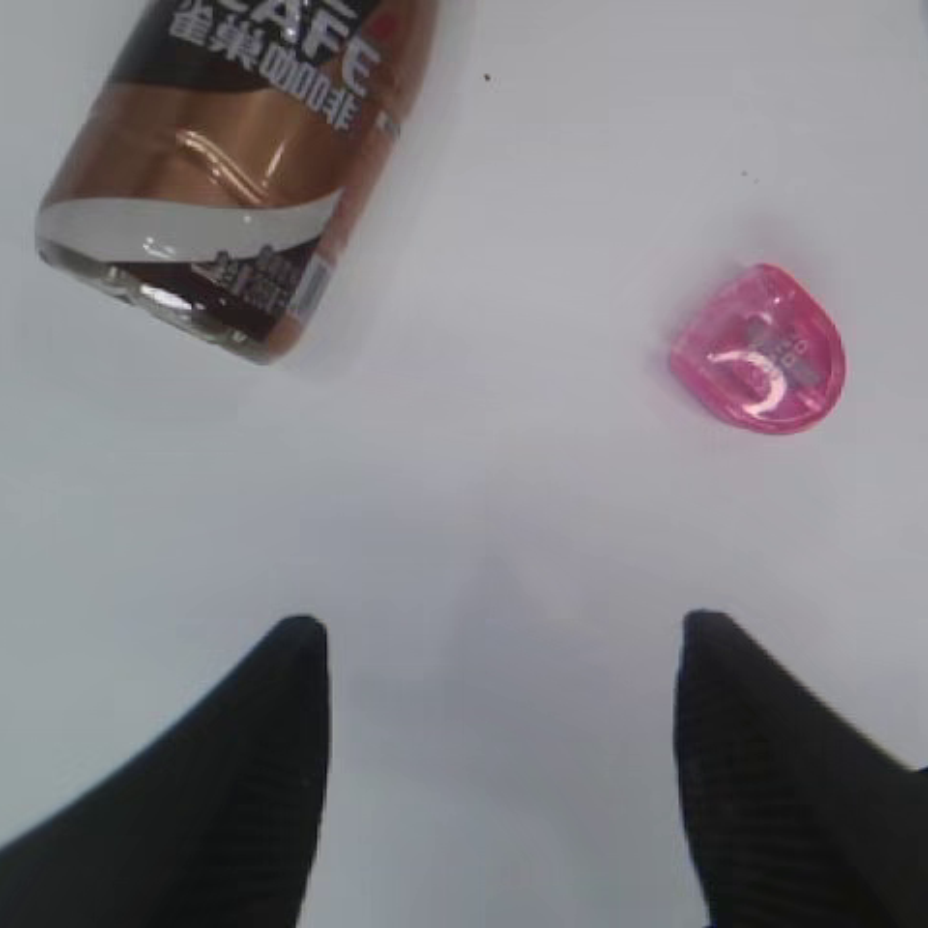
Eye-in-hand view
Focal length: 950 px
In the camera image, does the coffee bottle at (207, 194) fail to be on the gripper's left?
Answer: no
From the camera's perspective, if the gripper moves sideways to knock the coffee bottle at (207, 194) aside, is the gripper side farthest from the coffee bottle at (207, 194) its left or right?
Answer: right
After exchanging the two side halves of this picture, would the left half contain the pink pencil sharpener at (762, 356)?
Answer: yes
